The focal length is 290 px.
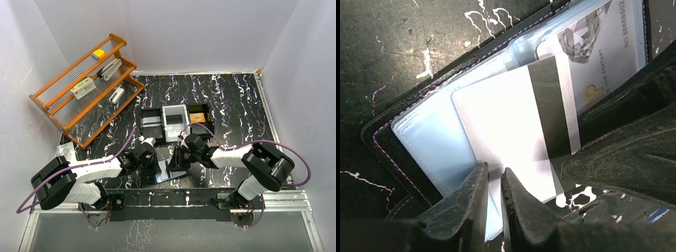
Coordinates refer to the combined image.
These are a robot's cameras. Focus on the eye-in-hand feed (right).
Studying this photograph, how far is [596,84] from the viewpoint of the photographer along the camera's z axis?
0.156 meters

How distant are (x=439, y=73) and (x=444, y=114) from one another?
17 millimetres

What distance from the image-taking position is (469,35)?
0.406ft

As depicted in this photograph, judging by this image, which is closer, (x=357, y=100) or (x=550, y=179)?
(x=357, y=100)

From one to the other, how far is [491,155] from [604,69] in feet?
0.243

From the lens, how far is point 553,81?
0.447 ft

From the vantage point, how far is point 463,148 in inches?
5.41

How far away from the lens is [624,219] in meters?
0.269

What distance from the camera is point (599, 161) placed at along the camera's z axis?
130mm

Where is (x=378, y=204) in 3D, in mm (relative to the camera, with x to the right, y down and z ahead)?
(-59, 36, 130)

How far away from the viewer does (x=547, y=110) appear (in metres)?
0.141

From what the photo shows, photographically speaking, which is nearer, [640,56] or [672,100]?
[672,100]

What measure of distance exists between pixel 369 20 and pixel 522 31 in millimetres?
64

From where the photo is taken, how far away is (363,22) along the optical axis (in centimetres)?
10.1

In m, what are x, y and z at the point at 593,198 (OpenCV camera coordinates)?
(0.064, 0.055, 0.223)

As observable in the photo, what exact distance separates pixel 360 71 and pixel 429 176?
0.056 metres
